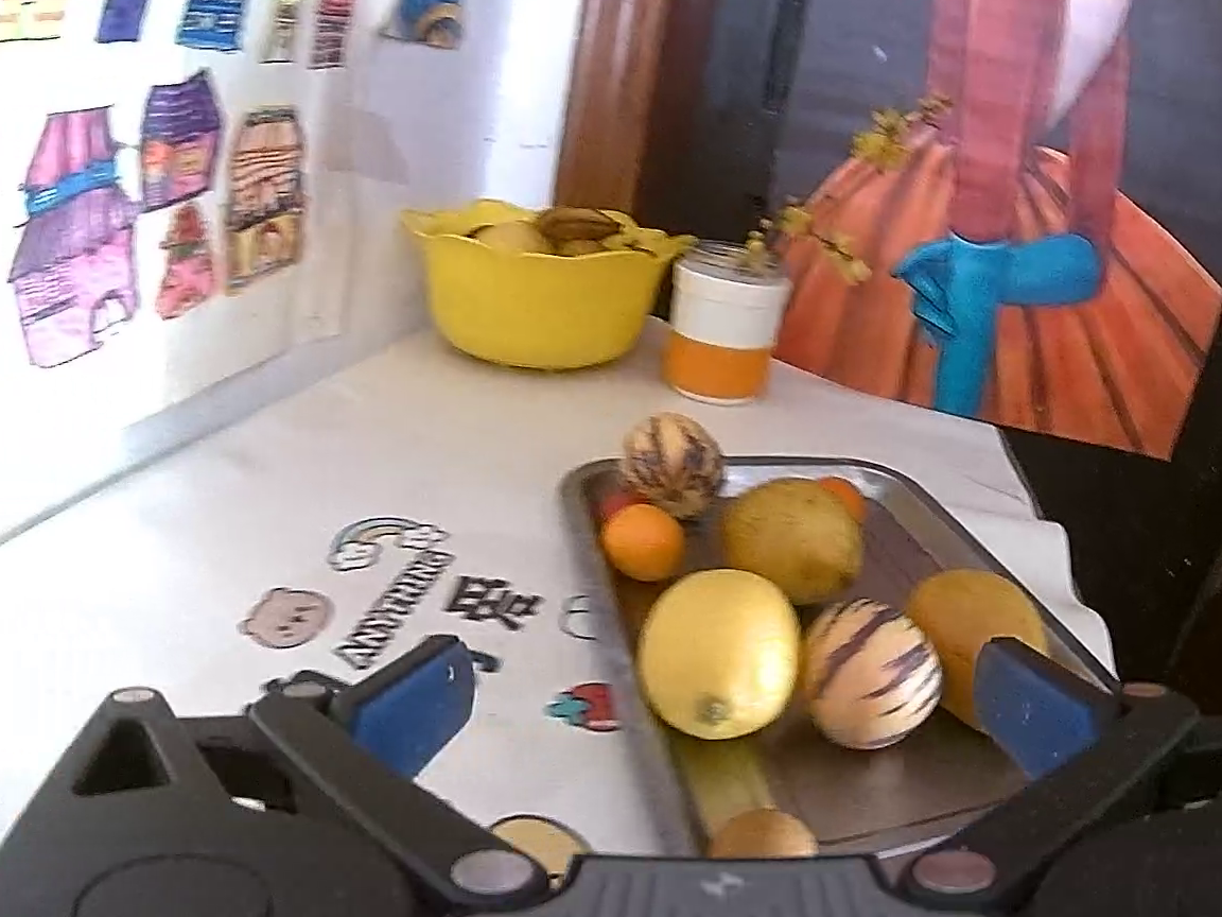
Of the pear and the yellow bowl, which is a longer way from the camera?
the yellow bowl
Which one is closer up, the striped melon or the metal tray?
the striped melon
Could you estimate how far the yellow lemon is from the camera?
241 mm
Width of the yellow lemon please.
53 mm
